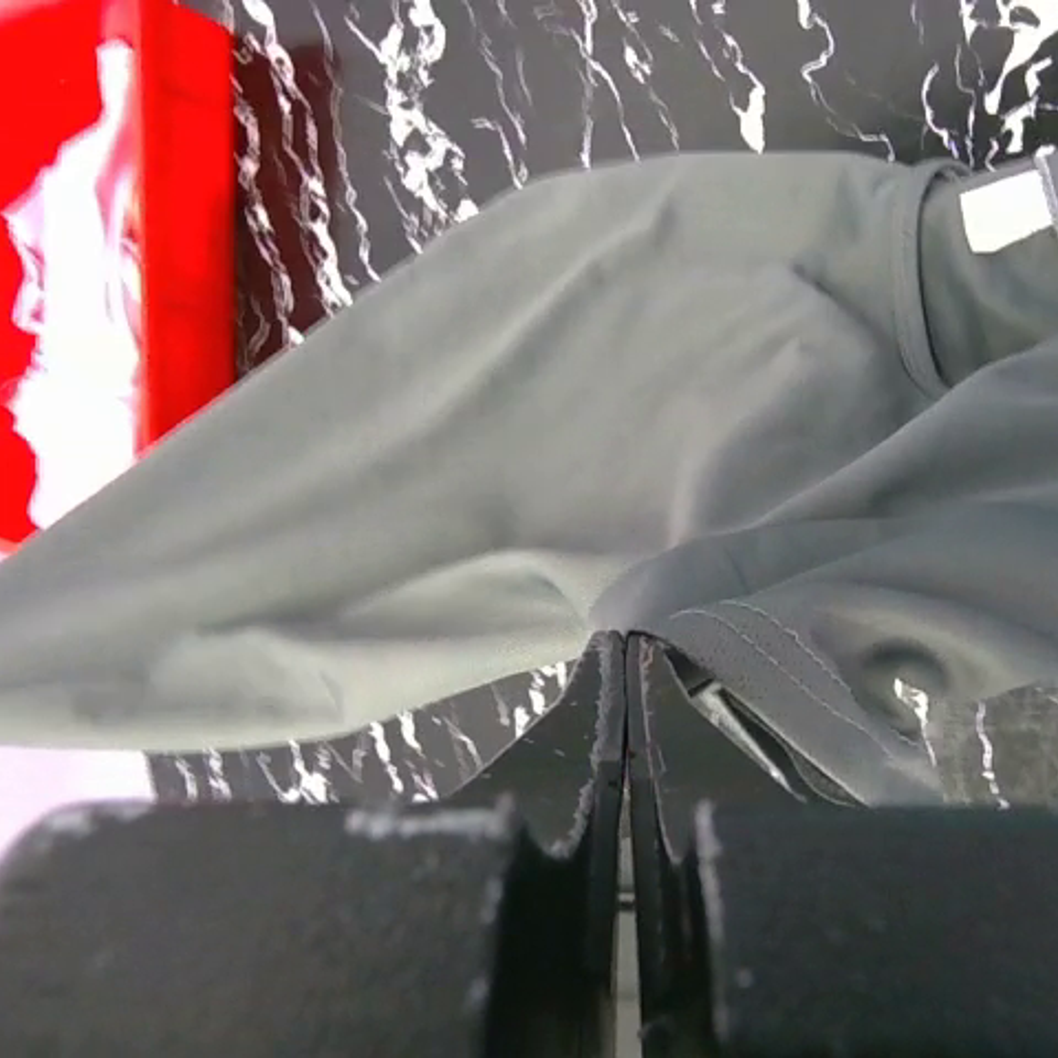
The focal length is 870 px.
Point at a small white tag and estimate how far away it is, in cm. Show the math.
Pixel: (1006, 210)
Edge pixels: (995, 180), (1015, 241)
Apparent size = √((1015 − 995)² + (241 − 180)²) = 64 px
Actual size ≈ 2.6 cm
Depth = focal length × actual size ÷ apparent size = 870 × 2.6 ÷ 64 = 35.3 cm
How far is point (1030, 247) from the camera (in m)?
0.342
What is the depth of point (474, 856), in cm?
3.4
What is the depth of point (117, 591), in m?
0.314
